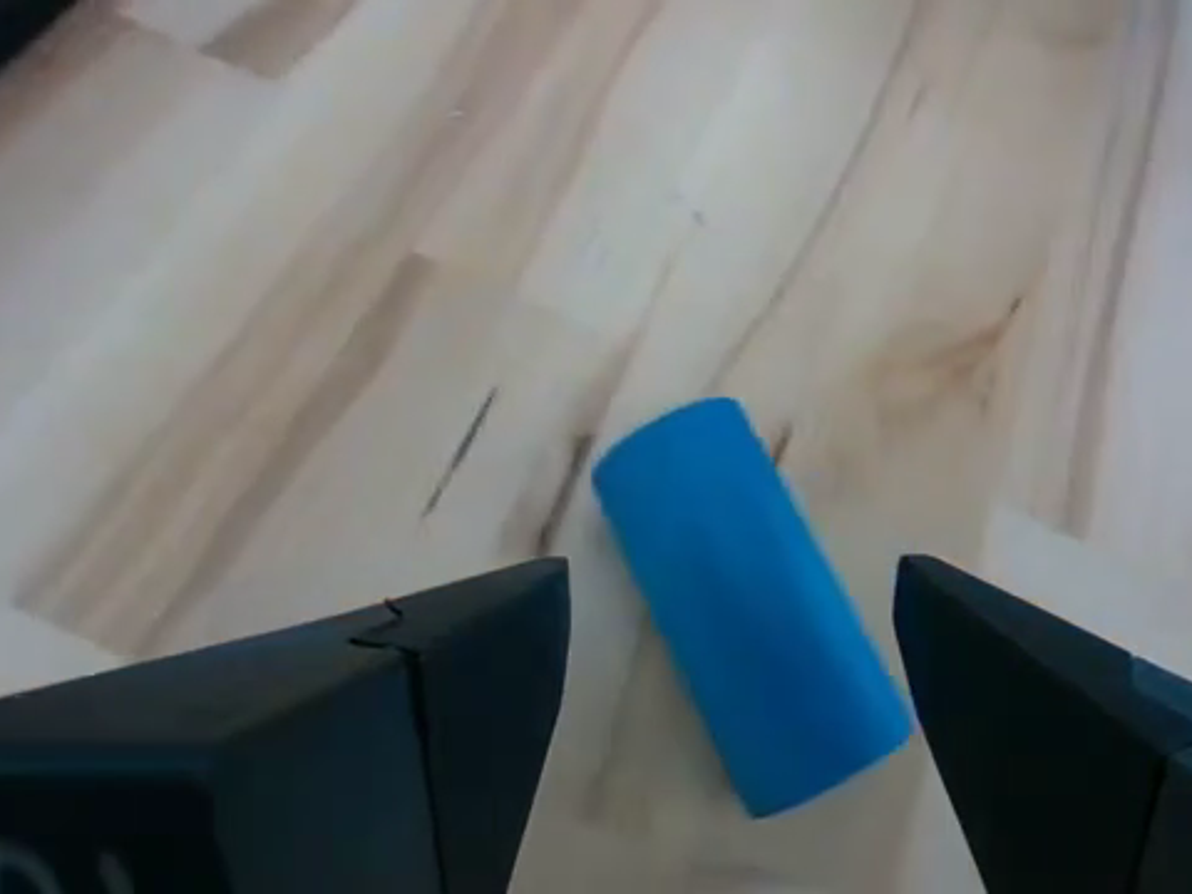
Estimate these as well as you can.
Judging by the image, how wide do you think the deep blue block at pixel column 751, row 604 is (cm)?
2.9 cm.
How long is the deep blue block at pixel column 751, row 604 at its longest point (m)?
0.063 m.
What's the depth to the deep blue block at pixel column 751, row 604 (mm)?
124 mm.
